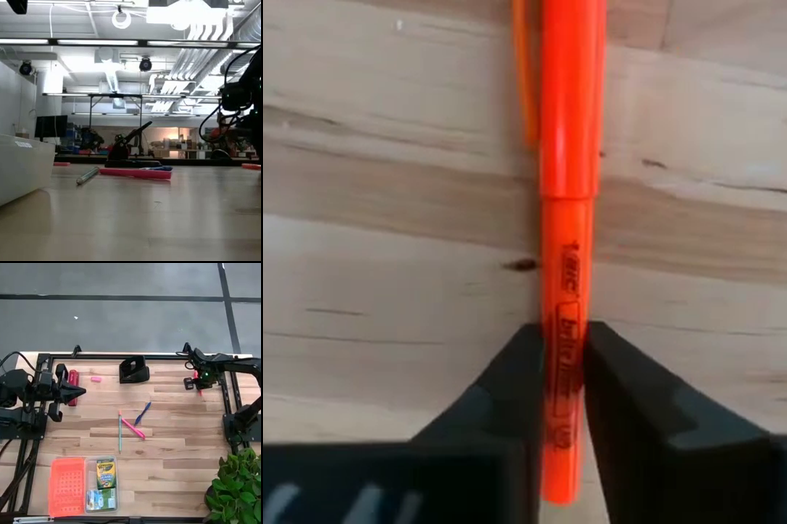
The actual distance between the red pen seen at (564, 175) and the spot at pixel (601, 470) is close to 54 mm.
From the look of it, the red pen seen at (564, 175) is 84 mm from the camera.
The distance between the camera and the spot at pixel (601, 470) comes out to 86 mm.
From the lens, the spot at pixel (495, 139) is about 88 mm away.
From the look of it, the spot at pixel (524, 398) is 69 mm from the camera.
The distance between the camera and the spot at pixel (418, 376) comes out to 103 mm.
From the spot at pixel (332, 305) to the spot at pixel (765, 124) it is 92 mm.
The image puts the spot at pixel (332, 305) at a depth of 97 mm.
